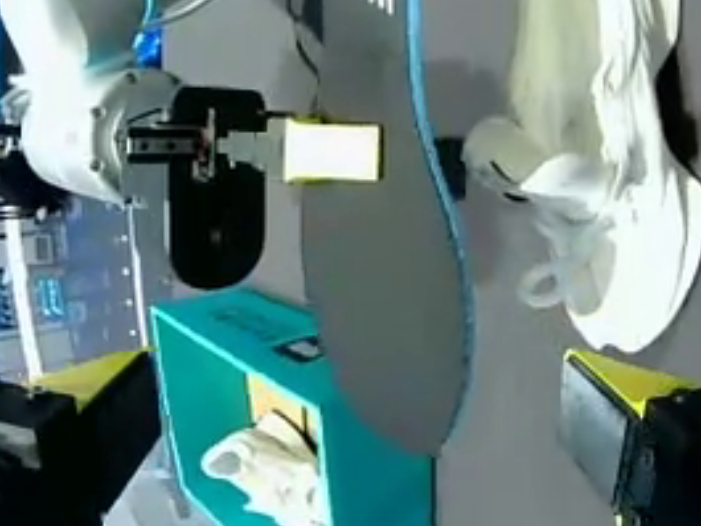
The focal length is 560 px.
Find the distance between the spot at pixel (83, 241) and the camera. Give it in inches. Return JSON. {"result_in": 172.7}
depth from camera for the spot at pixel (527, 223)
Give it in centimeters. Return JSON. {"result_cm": 42.7}
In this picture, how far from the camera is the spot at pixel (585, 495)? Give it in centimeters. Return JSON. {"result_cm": 42.8}
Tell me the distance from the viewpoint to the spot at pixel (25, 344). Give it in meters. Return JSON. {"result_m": 5.095}
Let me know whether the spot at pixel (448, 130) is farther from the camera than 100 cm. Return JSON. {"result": false}
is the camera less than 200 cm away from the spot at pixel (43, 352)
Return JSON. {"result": false}
